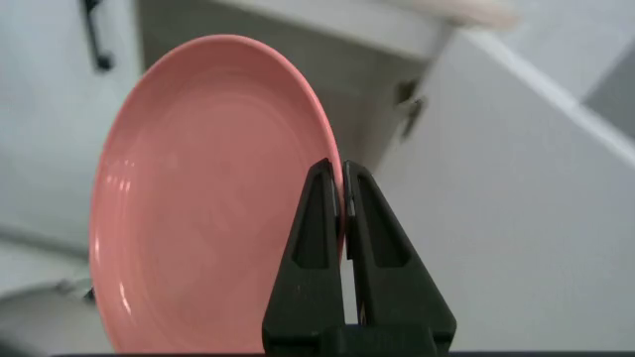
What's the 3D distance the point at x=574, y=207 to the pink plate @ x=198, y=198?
20.6 cm
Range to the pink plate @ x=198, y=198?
17.4 cm
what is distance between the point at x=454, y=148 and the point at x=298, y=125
20.6 cm
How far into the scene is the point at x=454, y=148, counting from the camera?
29.8 cm
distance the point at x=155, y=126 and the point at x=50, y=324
53.8 cm
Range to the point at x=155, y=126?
18.3 cm
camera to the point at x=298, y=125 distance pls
14.2 cm
